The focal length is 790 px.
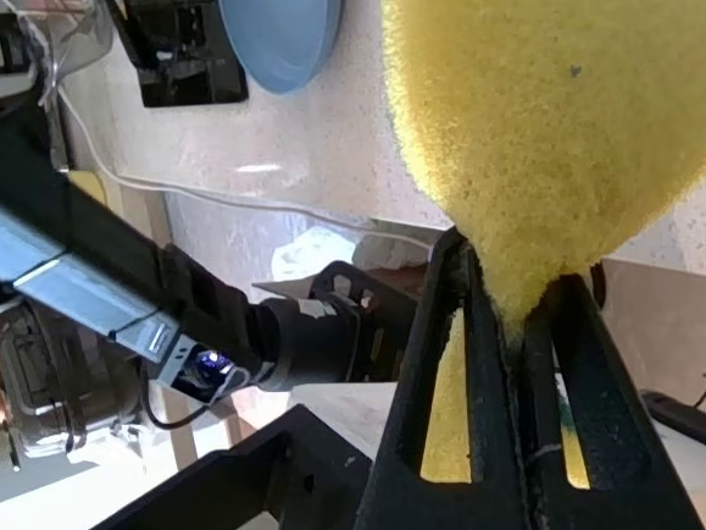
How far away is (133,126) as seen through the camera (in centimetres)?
116.8

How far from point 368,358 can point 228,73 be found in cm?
35.0

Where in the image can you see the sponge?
(556,70)

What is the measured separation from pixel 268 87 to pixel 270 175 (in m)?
0.123

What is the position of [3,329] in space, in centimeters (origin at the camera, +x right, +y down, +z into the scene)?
(-59.4, 11.0, 139.6)

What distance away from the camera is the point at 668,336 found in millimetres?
1279

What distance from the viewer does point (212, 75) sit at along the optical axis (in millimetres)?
896

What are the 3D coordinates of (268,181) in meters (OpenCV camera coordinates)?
(-0.086, -0.088, 0.838)

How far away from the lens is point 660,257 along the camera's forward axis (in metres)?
0.431

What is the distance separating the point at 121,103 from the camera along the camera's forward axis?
118.3 centimetres

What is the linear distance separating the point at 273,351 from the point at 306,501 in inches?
13.99

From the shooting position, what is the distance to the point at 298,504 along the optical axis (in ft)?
1.159

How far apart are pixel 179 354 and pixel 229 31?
0.334m

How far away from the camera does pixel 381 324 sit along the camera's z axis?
2.375 feet

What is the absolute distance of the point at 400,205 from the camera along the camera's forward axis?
24.99 inches
